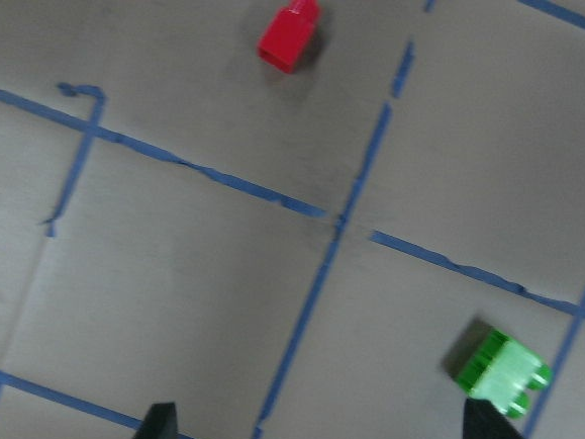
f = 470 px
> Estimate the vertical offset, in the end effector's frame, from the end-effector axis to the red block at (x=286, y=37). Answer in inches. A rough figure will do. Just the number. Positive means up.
8
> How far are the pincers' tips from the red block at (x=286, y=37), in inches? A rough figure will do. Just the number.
12
